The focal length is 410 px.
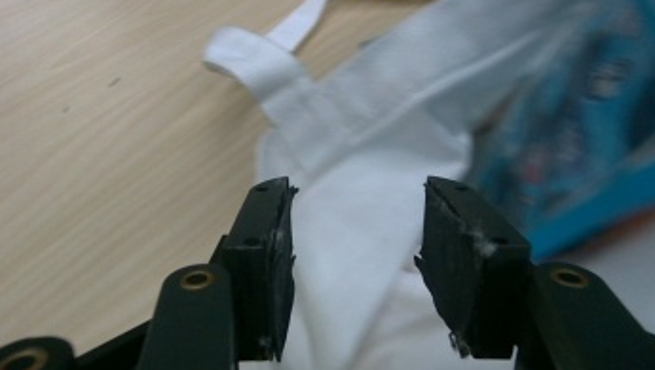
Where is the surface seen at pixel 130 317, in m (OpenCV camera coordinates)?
(-0.099, 0.066, 0.206)

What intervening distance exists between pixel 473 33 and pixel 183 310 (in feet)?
0.757

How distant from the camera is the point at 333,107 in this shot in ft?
0.797

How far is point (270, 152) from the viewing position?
24.0 cm

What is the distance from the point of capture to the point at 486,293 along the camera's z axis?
74 millimetres

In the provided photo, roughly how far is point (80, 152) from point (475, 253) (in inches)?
9.58

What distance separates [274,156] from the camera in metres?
0.239

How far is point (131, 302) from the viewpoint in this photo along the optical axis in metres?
0.209

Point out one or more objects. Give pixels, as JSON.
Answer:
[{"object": "blue packet", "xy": [591, 133]}]

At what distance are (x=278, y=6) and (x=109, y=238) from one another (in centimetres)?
19.6

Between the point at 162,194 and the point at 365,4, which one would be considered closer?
the point at 162,194

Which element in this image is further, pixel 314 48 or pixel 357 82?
pixel 314 48

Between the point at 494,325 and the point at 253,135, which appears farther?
the point at 253,135

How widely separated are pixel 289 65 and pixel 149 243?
131mm

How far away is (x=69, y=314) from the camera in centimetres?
20.4

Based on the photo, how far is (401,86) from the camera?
23.9 centimetres

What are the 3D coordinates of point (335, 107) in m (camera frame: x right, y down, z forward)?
(0.005, -0.046, 0.243)

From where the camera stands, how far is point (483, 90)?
239mm
